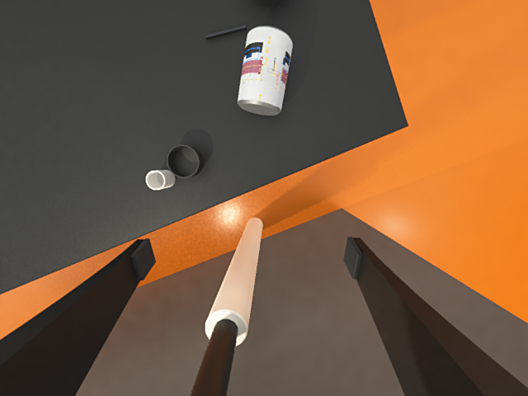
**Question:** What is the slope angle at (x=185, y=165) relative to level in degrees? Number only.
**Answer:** 0

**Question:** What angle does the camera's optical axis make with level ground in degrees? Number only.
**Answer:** 81

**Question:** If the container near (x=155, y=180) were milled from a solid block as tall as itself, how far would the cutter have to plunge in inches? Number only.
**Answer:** 1.5

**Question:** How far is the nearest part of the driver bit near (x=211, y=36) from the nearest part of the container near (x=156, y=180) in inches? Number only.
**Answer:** 9.6

